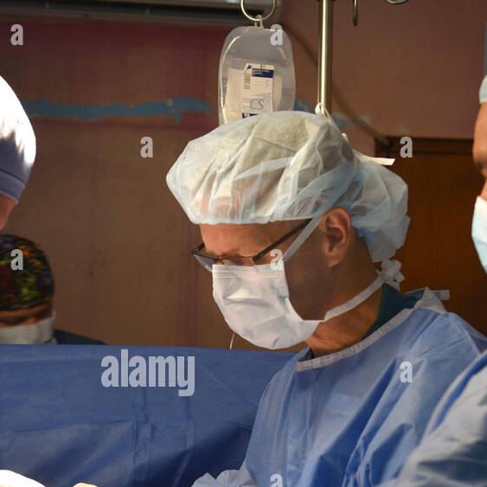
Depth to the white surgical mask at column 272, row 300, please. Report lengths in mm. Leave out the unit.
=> 1766
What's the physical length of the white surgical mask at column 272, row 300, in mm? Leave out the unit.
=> 251
